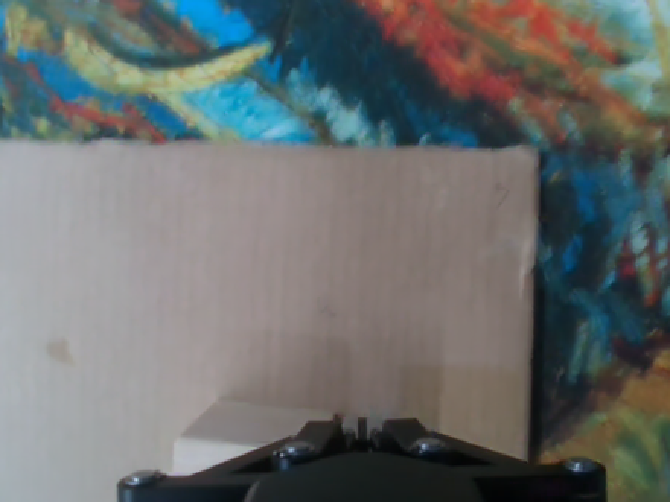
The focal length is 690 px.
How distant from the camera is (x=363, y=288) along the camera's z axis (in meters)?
0.34

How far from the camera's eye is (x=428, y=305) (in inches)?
13.36

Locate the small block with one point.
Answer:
[241,432]

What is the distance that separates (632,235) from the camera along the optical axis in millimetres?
332

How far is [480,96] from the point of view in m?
0.34

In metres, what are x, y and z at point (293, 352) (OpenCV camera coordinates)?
(-0.021, 0.051, 0.348)

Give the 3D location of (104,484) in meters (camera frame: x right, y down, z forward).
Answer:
(-0.117, 0.119, 0.362)

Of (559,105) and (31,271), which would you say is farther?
(31,271)

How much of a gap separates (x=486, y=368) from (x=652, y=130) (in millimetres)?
142

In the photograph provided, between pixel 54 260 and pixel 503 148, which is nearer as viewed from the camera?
pixel 503 148

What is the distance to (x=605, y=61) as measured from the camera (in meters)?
0.33

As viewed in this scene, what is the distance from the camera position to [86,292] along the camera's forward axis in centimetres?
35.8

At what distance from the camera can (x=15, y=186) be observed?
360 mm

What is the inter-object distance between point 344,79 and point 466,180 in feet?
0.26

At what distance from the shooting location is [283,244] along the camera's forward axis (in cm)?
34.6

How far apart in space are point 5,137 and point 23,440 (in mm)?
155

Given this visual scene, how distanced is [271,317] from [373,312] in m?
0.05
